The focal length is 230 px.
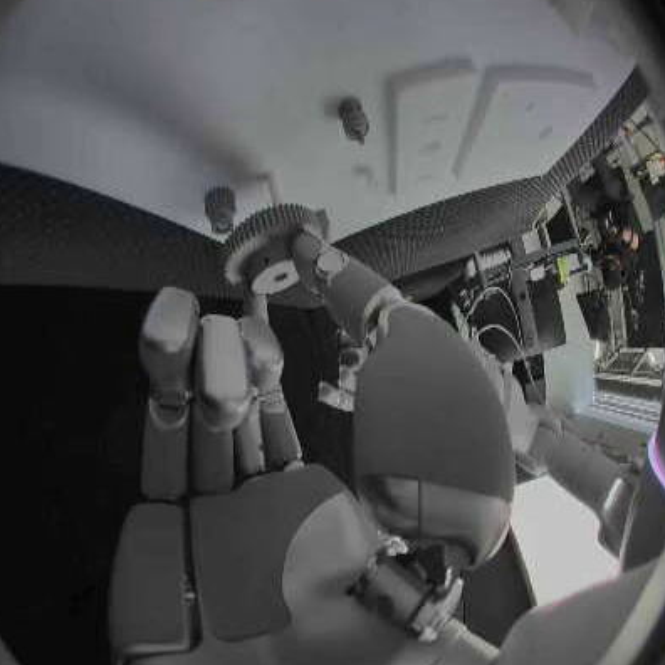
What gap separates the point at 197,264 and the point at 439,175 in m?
0.257

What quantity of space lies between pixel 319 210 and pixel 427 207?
146 mm

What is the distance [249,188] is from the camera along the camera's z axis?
5.48 inches

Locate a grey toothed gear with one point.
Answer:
(269, 252)

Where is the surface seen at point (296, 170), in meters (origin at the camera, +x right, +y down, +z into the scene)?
(-0.023, -0.089, 0.139)

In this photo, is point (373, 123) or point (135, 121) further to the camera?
point (373, 123)

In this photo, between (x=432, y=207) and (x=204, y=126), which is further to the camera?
(x=432, y=207)

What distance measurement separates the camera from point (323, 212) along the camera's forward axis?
0.638 feet

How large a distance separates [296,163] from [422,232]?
0.266 metres

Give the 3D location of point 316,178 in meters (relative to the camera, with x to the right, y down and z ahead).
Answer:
(-0.010, -0.091, 0.154)

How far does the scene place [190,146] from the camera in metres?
0.089

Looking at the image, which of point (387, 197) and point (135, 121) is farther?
point (387, 197)

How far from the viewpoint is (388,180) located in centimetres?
17.9

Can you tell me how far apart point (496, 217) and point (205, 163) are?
1.435 feet

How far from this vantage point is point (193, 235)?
0.550ft

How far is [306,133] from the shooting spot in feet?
0.366

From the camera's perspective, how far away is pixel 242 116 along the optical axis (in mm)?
87

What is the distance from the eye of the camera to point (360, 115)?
97 mm
